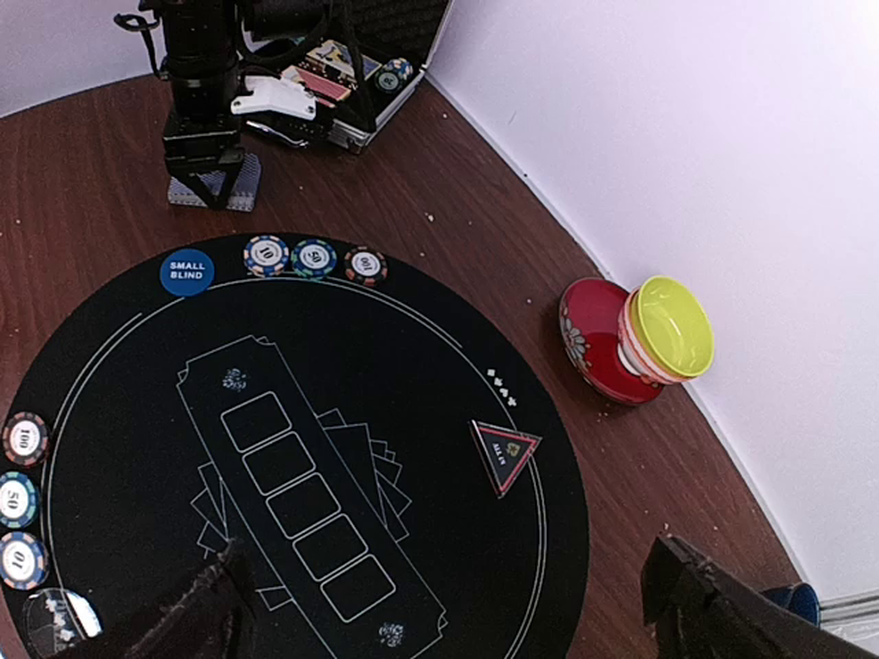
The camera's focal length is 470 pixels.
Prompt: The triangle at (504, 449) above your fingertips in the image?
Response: Yes.

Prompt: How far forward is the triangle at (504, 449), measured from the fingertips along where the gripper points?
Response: The along-axis distance from the fingertips to the triangle at (504, 449) works out to 245mm.

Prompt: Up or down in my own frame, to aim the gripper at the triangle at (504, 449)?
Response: For pointing at the triangle at (504, 449), the required vertical shift in gripper coordinates is down.

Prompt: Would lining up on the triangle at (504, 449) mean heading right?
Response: yes

